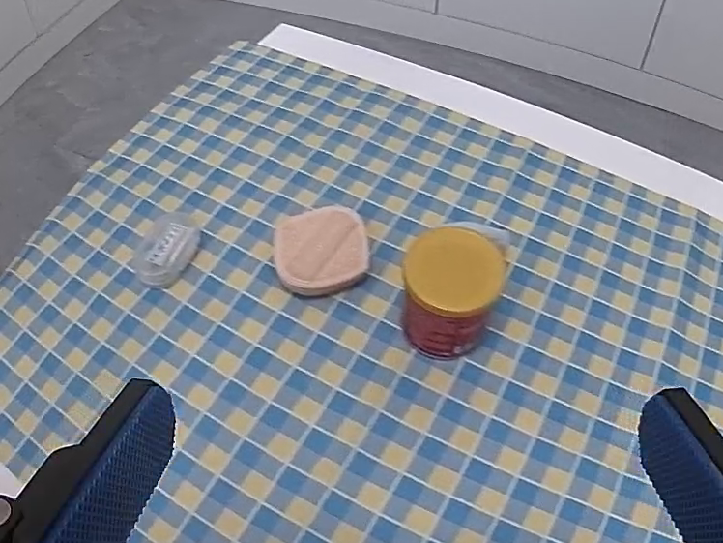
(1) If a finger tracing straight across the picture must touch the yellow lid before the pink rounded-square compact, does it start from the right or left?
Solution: Right
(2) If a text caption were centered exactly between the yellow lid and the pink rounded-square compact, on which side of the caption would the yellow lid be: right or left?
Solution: Right
